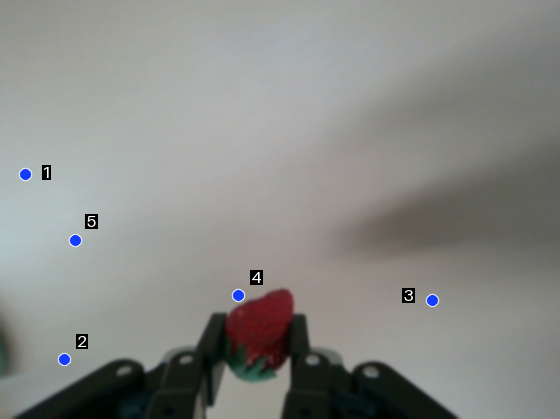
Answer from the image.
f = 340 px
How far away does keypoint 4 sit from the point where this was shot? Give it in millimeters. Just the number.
312
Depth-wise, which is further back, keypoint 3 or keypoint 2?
keypoint 2
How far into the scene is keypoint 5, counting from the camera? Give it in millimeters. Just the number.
350
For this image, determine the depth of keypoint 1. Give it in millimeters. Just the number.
336
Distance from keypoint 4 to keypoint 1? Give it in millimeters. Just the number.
246
